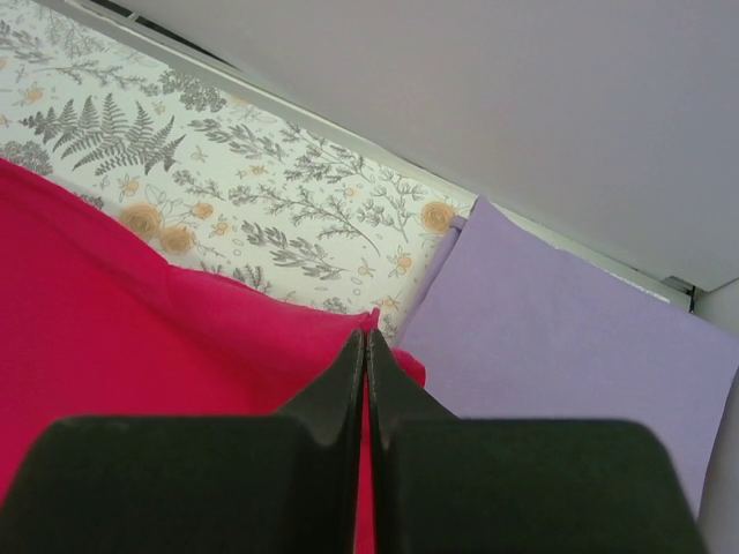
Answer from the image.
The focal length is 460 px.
How far is the folded lavender t-shirt at (554, 335) from me, looking through this camera? Tell me briefly.
Roughly 0.365 m from the viewpoint.
How far is the red cloth at (139, 300) from me, looking through this camera? Tell me briefly.
Roughly 0.344 m from the viewpoint.
How far is pixel (101, 232) from me, looking through this camera? Tell me briefly.
Roughly 0.353 m from the viewpoint.
How far is pixel (483, 281) from me, looking through this camera? Tell me briefly.
Roughly 0.370 m from the viewpoint.
